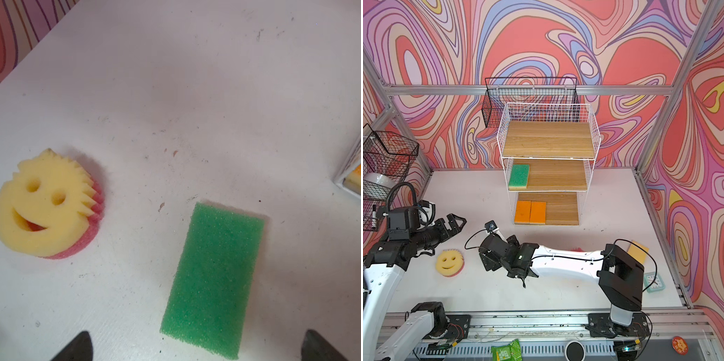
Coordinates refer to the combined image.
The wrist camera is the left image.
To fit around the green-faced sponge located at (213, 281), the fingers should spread 6.7 centimetres.
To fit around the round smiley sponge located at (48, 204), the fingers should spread 10.2 centimetres.
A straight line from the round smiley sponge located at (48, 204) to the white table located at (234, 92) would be 24.5 centimetres long.
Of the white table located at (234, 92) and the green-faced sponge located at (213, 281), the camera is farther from the white table.
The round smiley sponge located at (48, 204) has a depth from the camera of 23.5 centimetres.
